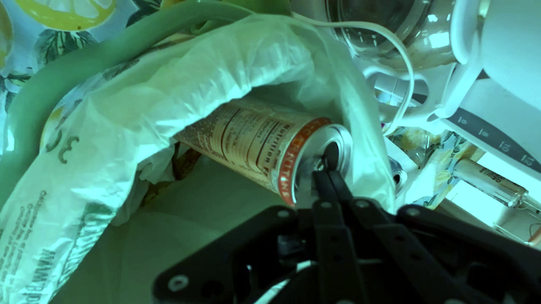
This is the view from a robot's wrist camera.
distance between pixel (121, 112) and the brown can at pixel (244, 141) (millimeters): 66
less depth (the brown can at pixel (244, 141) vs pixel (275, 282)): pixel (275, 282)
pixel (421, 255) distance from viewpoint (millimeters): 90
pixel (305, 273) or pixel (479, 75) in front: pixel (305, 273)
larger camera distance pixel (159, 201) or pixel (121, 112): pixel (159, 201)
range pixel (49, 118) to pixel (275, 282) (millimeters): 212
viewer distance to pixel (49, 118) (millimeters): 227
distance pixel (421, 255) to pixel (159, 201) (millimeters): 308
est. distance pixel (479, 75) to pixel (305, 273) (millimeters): 270
